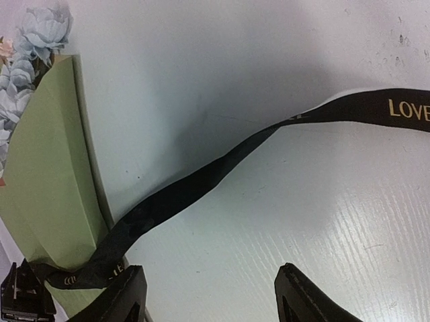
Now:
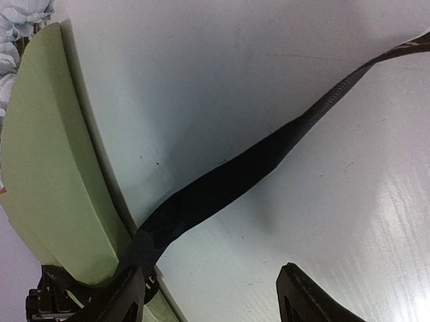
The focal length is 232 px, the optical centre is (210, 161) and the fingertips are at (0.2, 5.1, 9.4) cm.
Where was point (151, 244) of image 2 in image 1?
[127, 234]
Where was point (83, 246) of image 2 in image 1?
[69, 235]
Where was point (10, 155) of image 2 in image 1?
[15, 156]
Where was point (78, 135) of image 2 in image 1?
[78, 149]
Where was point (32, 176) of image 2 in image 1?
[34, 175]
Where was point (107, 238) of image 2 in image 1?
[90, 230]
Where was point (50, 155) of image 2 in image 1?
[54, 161]
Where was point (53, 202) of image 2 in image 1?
[49, 198]
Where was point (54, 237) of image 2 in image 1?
[44, 228]
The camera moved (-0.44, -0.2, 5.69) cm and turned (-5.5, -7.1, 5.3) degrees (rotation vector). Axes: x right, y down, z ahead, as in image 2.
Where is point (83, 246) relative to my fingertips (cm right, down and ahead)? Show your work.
Same point in image 1: (69, 235)
Lens distortion: too large to triangulate
Estimated depth ≈ 15.9 cm
Right of the camera ≈ -10.2 cm
Down from the camera ≈ 6.9 cm
Offset = (right, down, depth) - fingertips = (-10.2, 6.9, 15.9) - (0.2, 5.1, 9.4) = (-10.4, 1.8, 6.5) cm
Between the fingers? no
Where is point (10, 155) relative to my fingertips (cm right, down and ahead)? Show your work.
Same point in image 1: (15, 156)
Lens distortion: large, but it has little effect on this depth
Corrected for the turn = (15, 156) rotated by (5.5, 7.1, -5.3) degrees = (59, 150)
Parallax in x = 59 - 10 = 49 px
Pixels from centre = 59 - 210 = -151 px
Depth = (focal length * move right - pixels from centre * move ahead) / parallax = (232 * (-0.44) - (-151) * 5.69) / 49 = (-102.08 - (-859.19)) / 49 = 757.11 / 49 = 15.5 cm
Right of the camera ≈ -18.0 cm
Down from the camera ≈ -0.5 cm
Offset = (right, down, depth) - fingertips = (-18.0, -0.5, 15.5) - (0.2, 5.1, 9.4) = (-18.2, -5.6, 6.1) cm
Between the fingers? no
